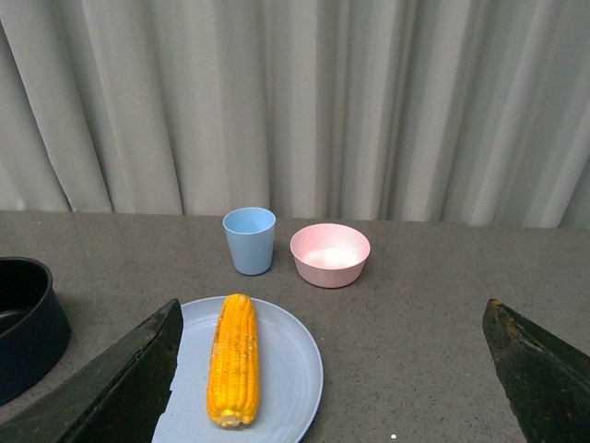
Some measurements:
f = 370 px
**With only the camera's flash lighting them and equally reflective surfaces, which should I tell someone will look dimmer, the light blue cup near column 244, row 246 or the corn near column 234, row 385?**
The light blue cup

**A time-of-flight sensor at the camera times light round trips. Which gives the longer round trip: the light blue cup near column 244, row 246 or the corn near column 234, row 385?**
The light blue cup

